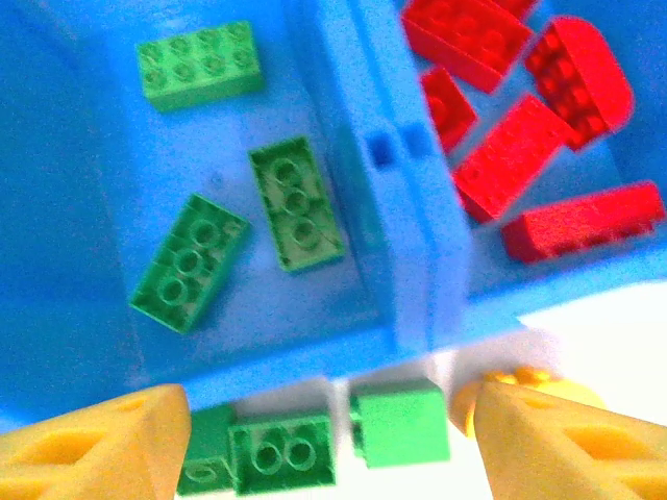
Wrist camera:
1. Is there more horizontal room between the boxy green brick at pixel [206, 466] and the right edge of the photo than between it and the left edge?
yes
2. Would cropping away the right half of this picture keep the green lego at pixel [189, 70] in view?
yes
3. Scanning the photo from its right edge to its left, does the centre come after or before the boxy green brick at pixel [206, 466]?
before
